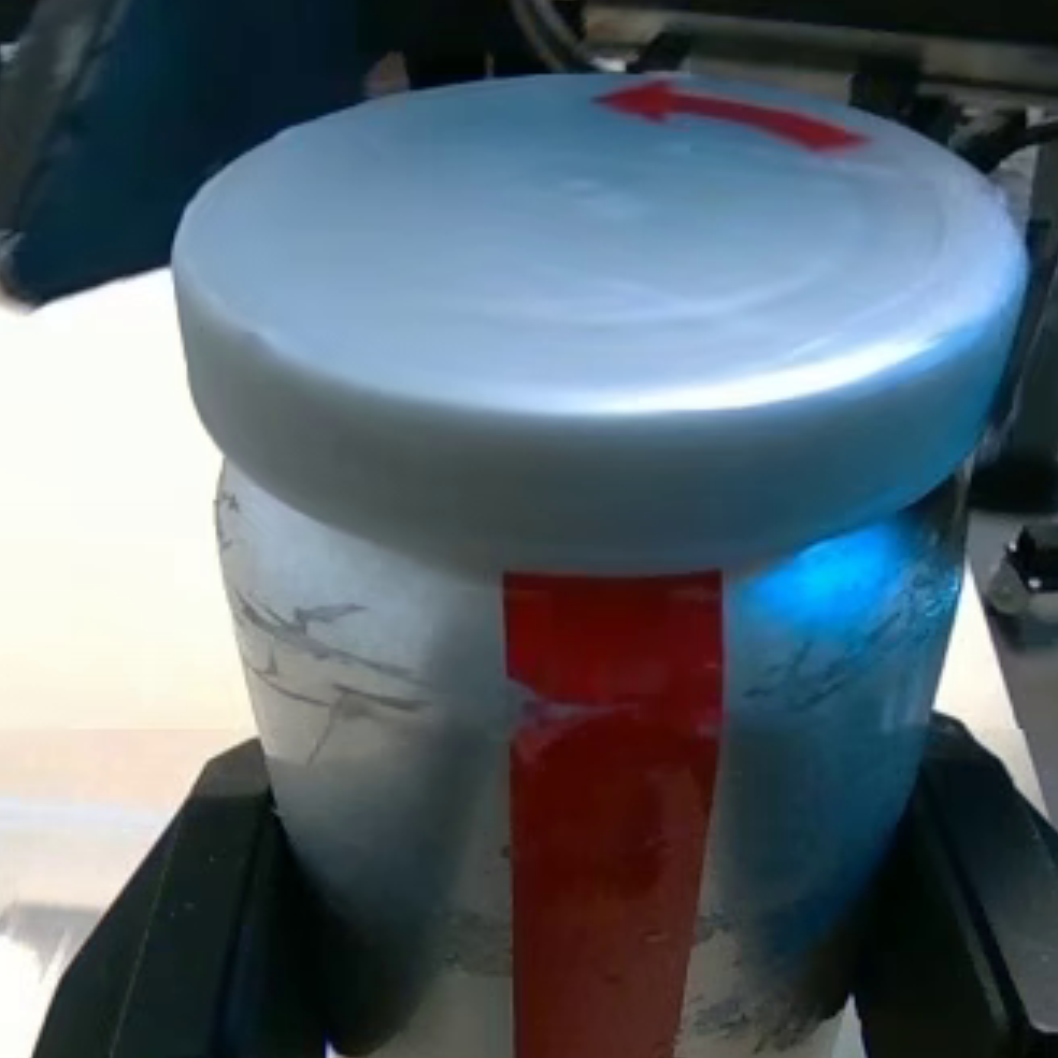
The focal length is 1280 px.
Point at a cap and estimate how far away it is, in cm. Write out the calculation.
Pixel: (582, 324)
Edge pixels: (182, 324), (1011, 324)
Span in the image = 1011 - 182 = 829 px
Actual span ≈ 4.7 cm
Distance from the camera = focal length · actual span / span in the image = 1280 · 4.7 / 829 = 7.3 cm
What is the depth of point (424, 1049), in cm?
10.2
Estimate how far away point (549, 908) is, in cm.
8.6
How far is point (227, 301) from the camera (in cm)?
7.1
